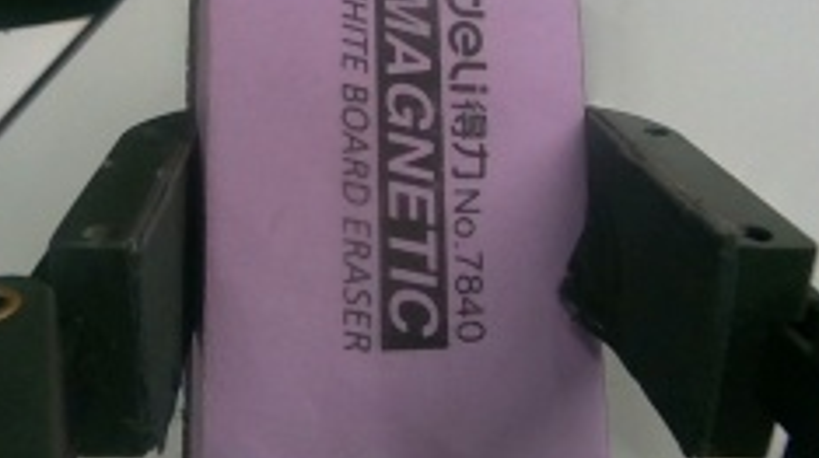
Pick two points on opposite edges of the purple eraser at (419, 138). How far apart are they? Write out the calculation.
Physical span ≈ 4.4 cm
Opposite edges: (204, 138), (579, 138)
Span in the image = 579 - 204 = 375 px
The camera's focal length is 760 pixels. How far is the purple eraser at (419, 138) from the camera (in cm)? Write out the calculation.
Depth = focal length × physical span / span in the image = 760 × 4.4 / 375 = 8.9 cm
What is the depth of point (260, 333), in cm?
8.1
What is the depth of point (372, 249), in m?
0.085
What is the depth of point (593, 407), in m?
0.089
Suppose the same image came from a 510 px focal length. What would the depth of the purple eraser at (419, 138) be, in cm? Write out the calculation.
Depth = focal length × physical span / span in the image = 510 × 4.4 / 375 = 6.0 cm
